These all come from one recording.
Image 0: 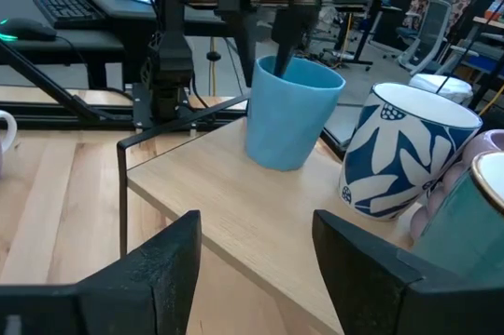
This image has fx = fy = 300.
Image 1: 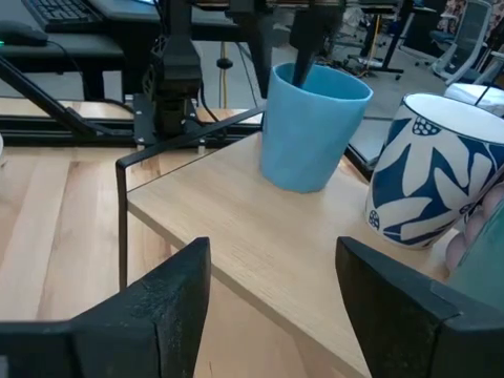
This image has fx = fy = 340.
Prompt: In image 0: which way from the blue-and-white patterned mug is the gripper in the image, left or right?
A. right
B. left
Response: B

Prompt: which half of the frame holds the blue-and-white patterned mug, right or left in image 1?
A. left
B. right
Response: B

